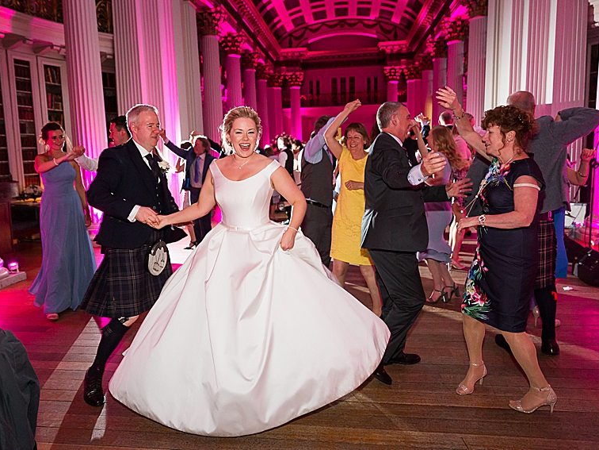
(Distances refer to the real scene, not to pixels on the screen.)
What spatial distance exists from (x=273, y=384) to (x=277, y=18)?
23.0 meters

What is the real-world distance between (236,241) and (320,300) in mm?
498

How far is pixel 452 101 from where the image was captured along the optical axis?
266cm

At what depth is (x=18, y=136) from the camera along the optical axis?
10752 millimetres

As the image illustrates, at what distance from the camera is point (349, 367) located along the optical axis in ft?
7.55

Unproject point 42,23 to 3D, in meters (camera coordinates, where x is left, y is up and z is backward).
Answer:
(5.32, 4.17, -10.25)

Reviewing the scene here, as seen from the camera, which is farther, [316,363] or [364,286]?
[364,286]

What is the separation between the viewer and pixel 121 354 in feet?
11.0

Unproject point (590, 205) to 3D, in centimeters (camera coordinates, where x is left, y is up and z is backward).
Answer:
(-356, 23, -613)

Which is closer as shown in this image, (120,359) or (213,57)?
(120,359)

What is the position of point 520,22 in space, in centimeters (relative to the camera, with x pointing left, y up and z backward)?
(-317, 289, -716)

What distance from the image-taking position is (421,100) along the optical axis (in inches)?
1011

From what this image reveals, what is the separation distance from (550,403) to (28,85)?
11957 millimetres

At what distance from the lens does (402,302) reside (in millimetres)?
2843

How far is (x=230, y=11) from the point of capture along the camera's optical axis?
1613 centimetres

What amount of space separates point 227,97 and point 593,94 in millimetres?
11292

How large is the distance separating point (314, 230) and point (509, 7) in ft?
19.4

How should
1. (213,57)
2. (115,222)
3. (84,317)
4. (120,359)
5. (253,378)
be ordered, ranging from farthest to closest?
(213,57)
(84,317)
(120,359)
(115,222)
(253,378)

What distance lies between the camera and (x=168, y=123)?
31.1 ft

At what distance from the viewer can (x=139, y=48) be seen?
29.4 ft

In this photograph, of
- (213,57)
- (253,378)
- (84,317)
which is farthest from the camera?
(213,57)

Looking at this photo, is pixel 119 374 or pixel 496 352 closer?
pixel 119 374

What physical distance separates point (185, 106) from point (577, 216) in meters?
7.63
